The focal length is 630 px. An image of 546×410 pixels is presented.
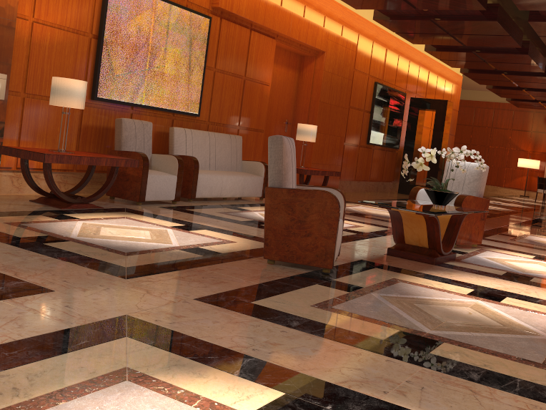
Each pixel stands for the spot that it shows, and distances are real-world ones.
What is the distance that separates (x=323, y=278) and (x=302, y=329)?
1307mm

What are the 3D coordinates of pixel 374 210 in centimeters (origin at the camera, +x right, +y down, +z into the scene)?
(168, 8, 1050)

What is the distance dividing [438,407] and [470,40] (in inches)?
414

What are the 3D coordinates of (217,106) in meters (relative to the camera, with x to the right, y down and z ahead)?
(-0.84, -1.50, 9.60)

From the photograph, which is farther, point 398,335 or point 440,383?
point 398,335

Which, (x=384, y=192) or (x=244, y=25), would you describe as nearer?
(x=244, y=25)

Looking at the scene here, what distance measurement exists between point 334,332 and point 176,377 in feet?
3.45

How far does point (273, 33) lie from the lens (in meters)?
10.6

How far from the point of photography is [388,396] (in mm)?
2460

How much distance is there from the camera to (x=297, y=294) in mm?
3922

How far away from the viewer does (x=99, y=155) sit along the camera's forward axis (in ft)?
21.9

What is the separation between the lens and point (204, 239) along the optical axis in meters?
5.51

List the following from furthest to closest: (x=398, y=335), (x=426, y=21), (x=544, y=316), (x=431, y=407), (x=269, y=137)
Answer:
(x=426, y=21)
(x=269, y=137)
(x=544, y=316)
(x=398, y=335)
(x=431, y=407)

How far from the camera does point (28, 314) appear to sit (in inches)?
115

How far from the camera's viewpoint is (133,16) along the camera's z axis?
780 cm

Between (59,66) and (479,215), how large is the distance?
197 inches

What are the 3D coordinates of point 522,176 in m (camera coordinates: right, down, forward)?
(10.20, -1.17, 25.59)

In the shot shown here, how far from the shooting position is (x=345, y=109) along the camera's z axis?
1301 cm

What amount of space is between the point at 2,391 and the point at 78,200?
4.51m

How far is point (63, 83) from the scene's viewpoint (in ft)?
20.4

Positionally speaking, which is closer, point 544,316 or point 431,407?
point 431,407

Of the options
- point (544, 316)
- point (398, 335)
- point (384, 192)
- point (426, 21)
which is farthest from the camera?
point (384, 192)

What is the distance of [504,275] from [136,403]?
14.0 ft
